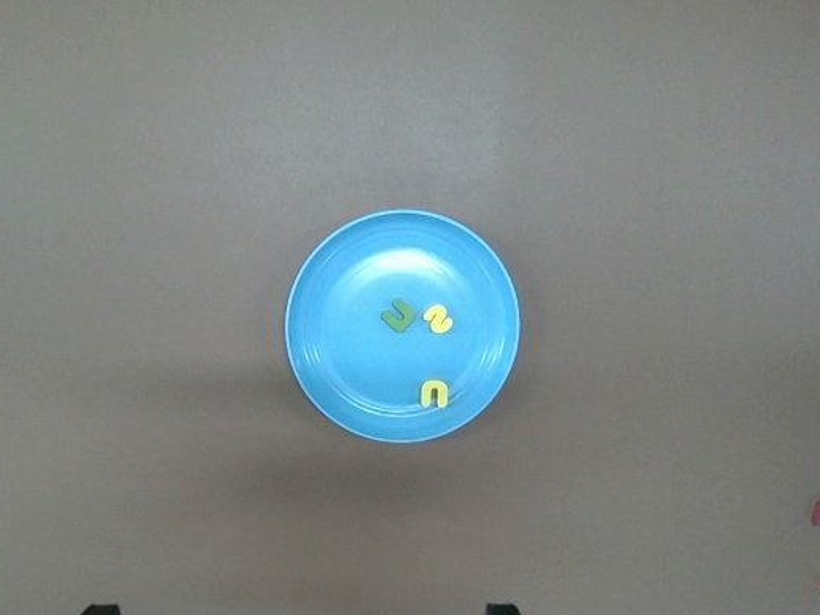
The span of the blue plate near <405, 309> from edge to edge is 19.6 cm.
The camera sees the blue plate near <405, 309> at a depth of 53.5 cm.
